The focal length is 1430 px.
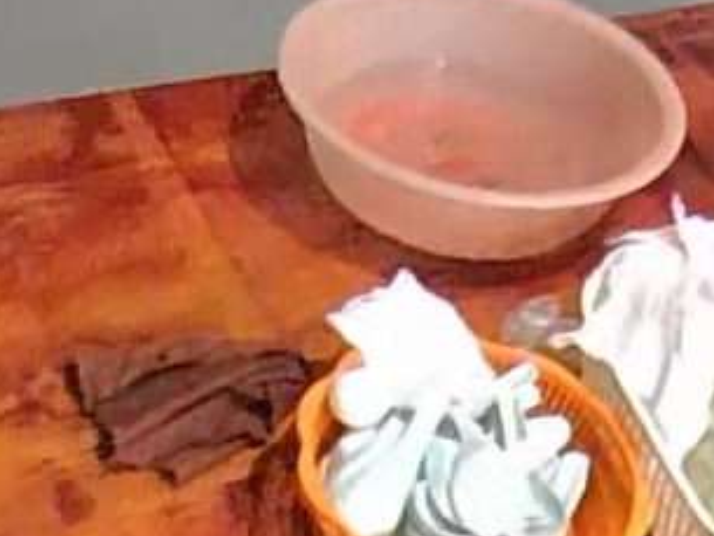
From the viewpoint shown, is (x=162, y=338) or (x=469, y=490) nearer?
(x=469, y=490)

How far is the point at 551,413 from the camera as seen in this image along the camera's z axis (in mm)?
975

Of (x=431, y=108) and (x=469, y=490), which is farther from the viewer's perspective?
(x=431, y=108)

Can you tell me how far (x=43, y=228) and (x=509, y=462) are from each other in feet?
1.459

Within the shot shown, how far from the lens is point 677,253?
1039 millimetres

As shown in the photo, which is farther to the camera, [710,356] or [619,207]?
[619,207]

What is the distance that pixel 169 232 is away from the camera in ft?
3.834

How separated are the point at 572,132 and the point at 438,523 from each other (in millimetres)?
525

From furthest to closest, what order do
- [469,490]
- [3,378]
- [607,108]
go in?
[607,108] → [3,378] → [469,490]

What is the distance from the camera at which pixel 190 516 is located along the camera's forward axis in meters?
0.934

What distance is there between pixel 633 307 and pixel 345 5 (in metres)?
0.465

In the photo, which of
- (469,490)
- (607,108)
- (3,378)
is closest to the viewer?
(469,490)

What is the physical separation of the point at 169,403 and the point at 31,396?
0.326 feet

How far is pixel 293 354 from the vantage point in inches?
40.32

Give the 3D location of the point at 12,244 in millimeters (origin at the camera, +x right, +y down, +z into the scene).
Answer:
(-274, -19, 1122)

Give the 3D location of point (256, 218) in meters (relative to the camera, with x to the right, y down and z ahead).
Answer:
(-0.084, -0.041, 1.193)

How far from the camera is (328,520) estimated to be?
34.48 inches

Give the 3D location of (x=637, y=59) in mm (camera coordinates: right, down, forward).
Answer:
(240, -179, 1264)

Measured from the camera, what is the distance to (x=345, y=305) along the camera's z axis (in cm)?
100.0

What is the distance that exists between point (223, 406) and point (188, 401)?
25 mm

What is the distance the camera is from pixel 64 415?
0.978 m

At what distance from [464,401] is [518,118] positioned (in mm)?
432

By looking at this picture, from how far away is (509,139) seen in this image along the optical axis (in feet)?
4.322
